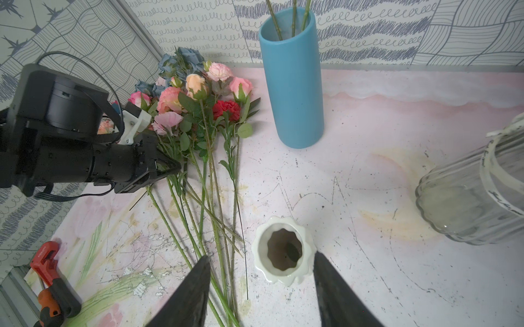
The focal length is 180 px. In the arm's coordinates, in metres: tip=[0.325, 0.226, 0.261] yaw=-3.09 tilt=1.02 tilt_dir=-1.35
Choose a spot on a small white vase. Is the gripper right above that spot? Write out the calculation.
Small white vase: pixel (264, 251)
Spot straight below the gripper: (282, 269)
Gap right in the picture ≈ -0.017 m
Gap up in the picture ≈ 0.014 m
Picture right, in the arm's axes = (cos(yaw), sin(yaw)) = (cos(-3.09), sin(-3.09)) = (-0.999, -0.052)
Picture up, in the arm's axes = (-sin(yaw), cos(yaw)) = (0.052, -0.999)
Move = gap right × picture right + gap up × picture up = -0.017 × (-0.999, -0.052) + 0.014 × (0.052, -0.999) = (0.018, -0.013) m
Goal = tip + move = (0.325, 0.226) + (0.018, -0.013) = (0.343, 0.213) m
Distance to move = √(0.018² + (-0.013)²) = 0.022 m
Lined up (within 0.02 m)? 0.022 ≥ 0.02, so no
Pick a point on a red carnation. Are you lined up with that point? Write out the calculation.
Red carnation: pixel (230, 106)
Spot straight below the gripper: (282, 269)
Gap right in the picture ≈ -0.120 m
Gap up in the picture ≈ 0.309 m
Picture right, in the arm's axes = (cos(yaw), sin(yaw)) = (cos(-3.09), sin(-3.09)) = (-0.999, -0.052)
Picture up, in the arm's axes = (-sin(yaw), cos(yaw)) = (0.052, -0.999)
Move = gap right × picture right + gap up × picture up = -0.120 × (-0.999, -0.052) + 0.309 × (0.052, -0.999) = (0.136, -0.302) m
Goal = tip + move = (0.325, 0.226) + (0.136, -0.302) = (0.461, -0.076) m
Distance to move = √(0.136² + (-0.302)²) = 0.331 m
Lined up (within 0.02 m)? 0.331 ≥ 0.02, so no
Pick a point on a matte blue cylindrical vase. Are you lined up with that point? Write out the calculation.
Matte blue cylindrical vase: pixel (290, 57)
Spot straight below the gripper: (282, 269)
Gap right in the picture ≈ 0.027 m
Gap up in the picture ≈ 0.213 m
Picture right, in the arm's axes = (cos(yaw), sin(yaw)) = (cos(-3.09), sin(-3.09)) = (-0.999, -0.052)
Picture up, in the arm's axes = (-sin(yaw), cos(yaw)) = (0.052, -0.999)
Move = gap right × picture right + gap up × picture up = 0.027 × (-0.999, -0.052) + 0.213 × (0.052, -0.999) = (-0.016, -0.214) m
Goal = tip + move = (0.325, 0.226) + (-0.016, -0.214) = (0.309, 0.012) m
Distance to move = √((-0.016)² + (-0.214)²) = 0.215 m
Lined up (within 0.02 m)? 0.215 ≥ 0.02, so no
